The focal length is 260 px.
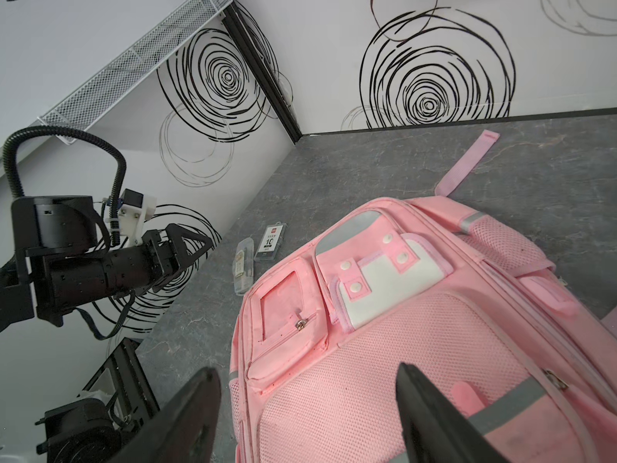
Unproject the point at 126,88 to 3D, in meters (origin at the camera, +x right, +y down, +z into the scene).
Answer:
(-0.370, -0.272, 0.520)

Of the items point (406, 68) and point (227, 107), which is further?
point (227, 107)

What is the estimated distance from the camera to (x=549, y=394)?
0.152m

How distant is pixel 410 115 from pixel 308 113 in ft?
1.066

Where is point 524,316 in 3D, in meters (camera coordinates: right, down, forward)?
(0.164, 0.061, 0.199)

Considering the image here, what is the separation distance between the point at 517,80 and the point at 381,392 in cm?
53.7

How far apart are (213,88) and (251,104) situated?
11.5cm

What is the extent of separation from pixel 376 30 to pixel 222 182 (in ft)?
1.675

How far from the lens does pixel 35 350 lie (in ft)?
1.729

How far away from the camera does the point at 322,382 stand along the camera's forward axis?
0.230 meters

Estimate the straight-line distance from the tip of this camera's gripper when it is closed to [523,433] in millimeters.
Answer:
146

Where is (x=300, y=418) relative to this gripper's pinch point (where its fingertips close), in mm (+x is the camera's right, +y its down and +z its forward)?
(-5, 103, 132)

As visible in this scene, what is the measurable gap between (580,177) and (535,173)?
0.046 meters

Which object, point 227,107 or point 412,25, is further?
point 227,107

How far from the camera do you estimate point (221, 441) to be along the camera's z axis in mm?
369

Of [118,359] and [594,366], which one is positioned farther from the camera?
[118,359]

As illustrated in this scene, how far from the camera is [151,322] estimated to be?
0.670 meters

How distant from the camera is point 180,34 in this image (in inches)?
22.18

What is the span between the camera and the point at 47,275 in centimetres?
28.2

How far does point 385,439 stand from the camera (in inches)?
7.21

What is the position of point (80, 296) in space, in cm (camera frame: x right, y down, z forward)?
(-27.0, 7.2, 30.3)

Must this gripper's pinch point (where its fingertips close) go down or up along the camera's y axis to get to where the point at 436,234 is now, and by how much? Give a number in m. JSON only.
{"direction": "up", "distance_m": 0.046}

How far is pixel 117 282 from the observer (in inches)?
13.15

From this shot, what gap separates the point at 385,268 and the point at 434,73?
1.461 feet

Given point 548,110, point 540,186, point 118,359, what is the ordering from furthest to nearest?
1. point 118,359
2. point 548,110
3. point 540,186

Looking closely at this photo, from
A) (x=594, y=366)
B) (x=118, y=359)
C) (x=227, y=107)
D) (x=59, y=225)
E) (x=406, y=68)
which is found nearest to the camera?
(x=594, y=366)

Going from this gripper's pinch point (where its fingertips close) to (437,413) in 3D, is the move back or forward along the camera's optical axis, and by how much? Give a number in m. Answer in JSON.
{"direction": "back", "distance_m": 0.026}
